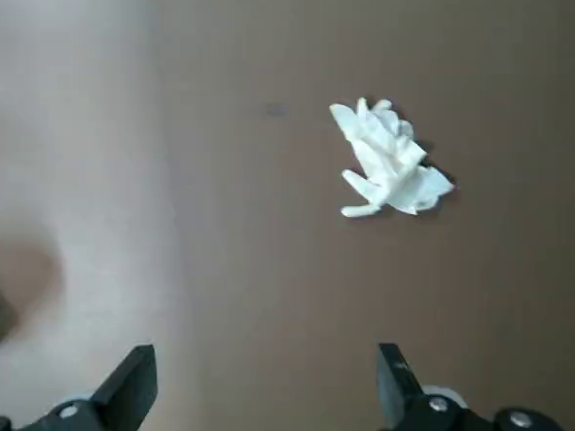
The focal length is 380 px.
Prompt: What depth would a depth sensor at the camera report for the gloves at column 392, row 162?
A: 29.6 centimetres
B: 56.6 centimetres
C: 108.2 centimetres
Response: B

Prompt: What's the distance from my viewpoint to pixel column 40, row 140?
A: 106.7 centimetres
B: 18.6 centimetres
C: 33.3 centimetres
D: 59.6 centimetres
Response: D

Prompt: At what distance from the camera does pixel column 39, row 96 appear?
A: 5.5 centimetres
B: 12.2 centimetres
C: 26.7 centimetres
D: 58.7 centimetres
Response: D

